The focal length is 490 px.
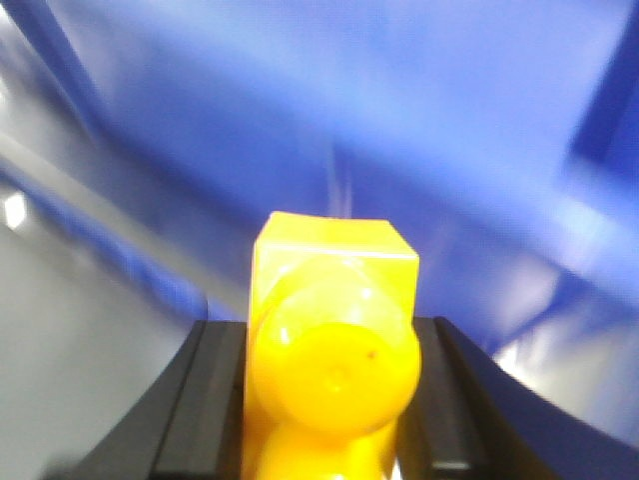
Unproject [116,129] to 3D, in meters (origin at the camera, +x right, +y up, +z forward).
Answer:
(-0.135, 0.063, 0.325)

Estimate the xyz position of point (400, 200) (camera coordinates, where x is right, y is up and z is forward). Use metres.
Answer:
(0.033, 0.010, 0.205)

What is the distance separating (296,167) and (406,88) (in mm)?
208

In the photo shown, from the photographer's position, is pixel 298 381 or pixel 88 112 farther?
pixel 88 112

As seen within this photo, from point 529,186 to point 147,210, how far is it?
0.829 ft

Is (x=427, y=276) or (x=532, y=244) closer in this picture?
(x=532, y=244)

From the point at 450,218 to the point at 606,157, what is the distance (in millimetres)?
230

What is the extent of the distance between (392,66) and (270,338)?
1.232 feet

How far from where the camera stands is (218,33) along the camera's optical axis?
20.9 centimetres

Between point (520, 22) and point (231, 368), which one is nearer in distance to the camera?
point (231, 368)

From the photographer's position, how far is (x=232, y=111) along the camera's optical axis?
22.9cm

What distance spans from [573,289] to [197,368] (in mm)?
153

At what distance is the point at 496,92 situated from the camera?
40.7 cm

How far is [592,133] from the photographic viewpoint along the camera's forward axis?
1.275 ft

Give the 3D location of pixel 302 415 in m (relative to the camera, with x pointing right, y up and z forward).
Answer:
(-0.003, -0.031, 0.081)

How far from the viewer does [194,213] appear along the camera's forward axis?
336mm

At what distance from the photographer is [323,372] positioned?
0.08 metres

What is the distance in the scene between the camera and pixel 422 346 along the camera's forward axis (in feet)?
0.34

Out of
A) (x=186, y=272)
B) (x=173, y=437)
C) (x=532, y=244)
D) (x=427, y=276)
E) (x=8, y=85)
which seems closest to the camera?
(x=173, y=437)

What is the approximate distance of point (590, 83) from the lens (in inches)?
16.28

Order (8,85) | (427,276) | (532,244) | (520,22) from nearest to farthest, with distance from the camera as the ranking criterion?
(532,244), (427,276), (8,85), (520,22)

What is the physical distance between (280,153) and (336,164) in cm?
3.7

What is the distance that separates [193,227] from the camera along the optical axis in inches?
13.05
